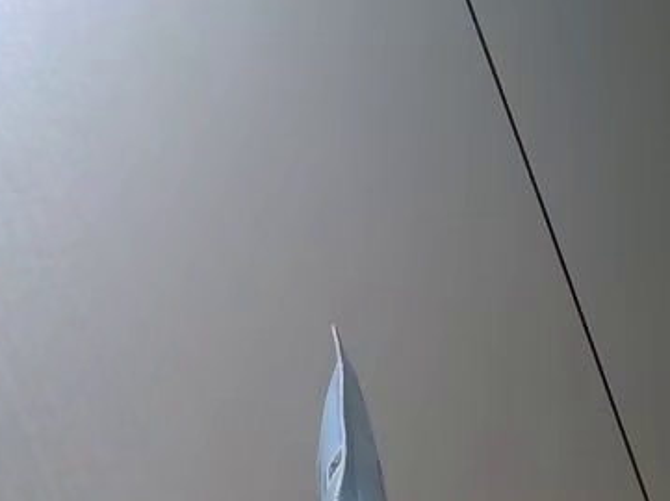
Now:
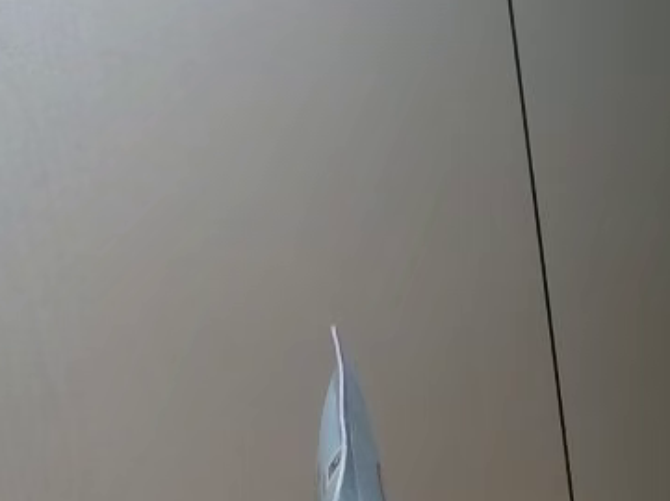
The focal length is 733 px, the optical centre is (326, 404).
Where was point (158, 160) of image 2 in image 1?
[187, 308]
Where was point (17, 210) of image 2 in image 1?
[74, 389]
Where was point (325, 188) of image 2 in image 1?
[345, 287]
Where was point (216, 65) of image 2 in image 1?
[222, 207]
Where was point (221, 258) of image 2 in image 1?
[262, 380]
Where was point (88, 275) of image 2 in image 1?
[146, 429]
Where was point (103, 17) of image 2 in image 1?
[114, 197]
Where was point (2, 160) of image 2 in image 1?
[53, 349]
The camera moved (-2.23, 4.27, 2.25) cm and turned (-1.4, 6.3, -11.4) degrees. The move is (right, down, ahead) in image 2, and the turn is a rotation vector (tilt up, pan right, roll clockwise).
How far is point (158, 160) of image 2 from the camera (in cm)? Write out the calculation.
Same point in image 1: (187, 308)
Lens distortion: small
Without the rotation = (187, 308) rotated by (1.4, -6.3, 11.4) degrees = (126, 253)
Shift in y = 253 − 160 = 93 px
Pixels from centre = 253 − 404 = -151 px
Depth = (focal length × move down − pixels from centre × move ahead) / shift = (733 × 4.27 − (-151) × 2.25) / 93 = (3129.91 − (-339.75)) / 93 = 3469.66 / 93 = 37.3 cm
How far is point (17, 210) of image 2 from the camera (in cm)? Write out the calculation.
Same point in image 1: (74, 389)
Lens distortion: small
Without the rotation = (74, 389) rotated by (1.4, -6.3, 11.4) degrees = (-10, 310)
Shift in y = 310 − 210 = 100 px
Pixels from centre = 310 − 404 = -94 px
Depth = (focal length × move down − pixels from centre × move ahead) / shift = (733 × 4.27 − (-94) × 2.25) / 100 = (3129.91 − (-211.5)) / 100 = 3341.41 / 100 = 33.4 cm
